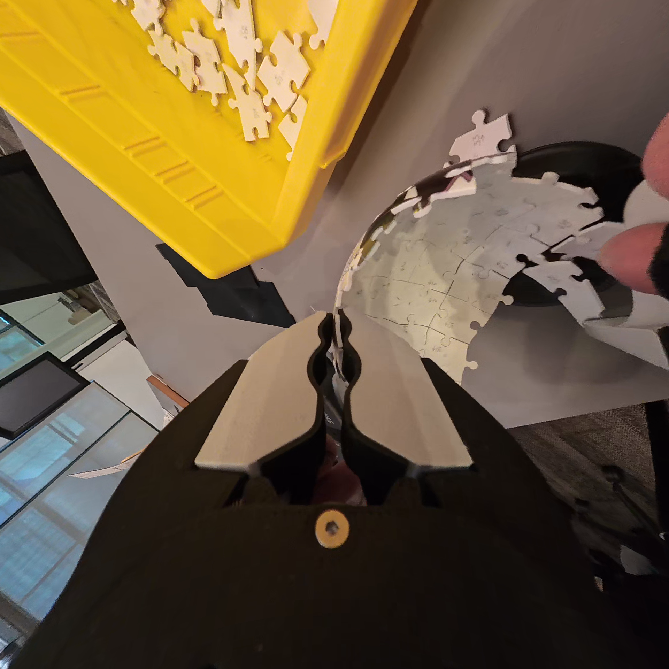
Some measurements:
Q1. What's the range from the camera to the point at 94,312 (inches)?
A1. The picture puts the point at 94,312 at a depth of 167.9 inches.

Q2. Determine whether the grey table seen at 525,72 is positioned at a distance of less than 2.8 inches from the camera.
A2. Nope

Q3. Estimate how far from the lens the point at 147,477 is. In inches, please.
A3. From the look of it, the point at 147,477 is 2.4 inches from the camera.

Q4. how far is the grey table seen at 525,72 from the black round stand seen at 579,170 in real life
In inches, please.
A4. Going straight from the black round stand seen at 579,170 to the grey table seen at 525,72 covers 1.9 inches.

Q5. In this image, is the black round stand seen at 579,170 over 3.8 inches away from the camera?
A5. Yep

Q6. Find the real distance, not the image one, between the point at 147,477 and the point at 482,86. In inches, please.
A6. The Euclidean distance from the point at 147,477 to the point at 482,86 measures 7.6 inches.

